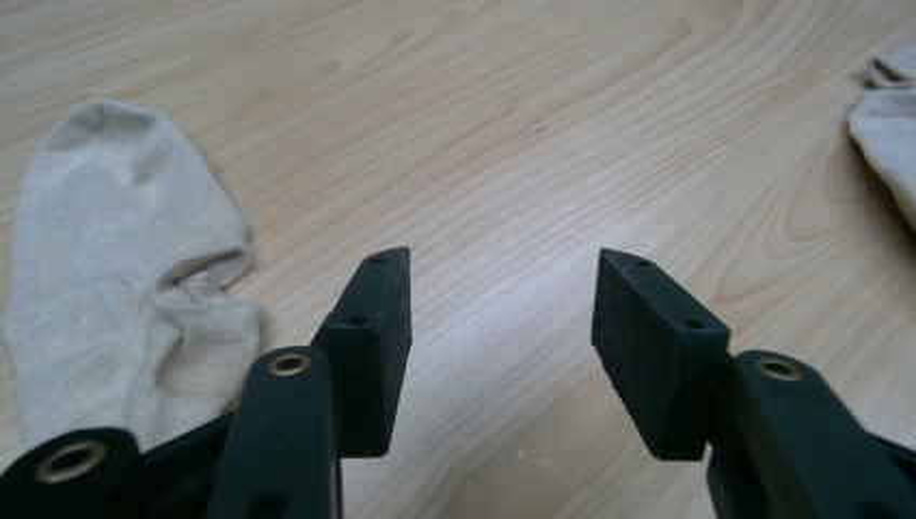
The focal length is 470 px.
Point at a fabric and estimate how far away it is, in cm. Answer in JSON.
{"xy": [882, 117], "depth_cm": 21.6}
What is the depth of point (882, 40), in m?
0.258
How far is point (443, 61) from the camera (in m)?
0.257
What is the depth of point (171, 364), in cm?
14.7
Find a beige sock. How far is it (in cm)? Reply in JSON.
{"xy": [132, 340], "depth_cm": 15.5}
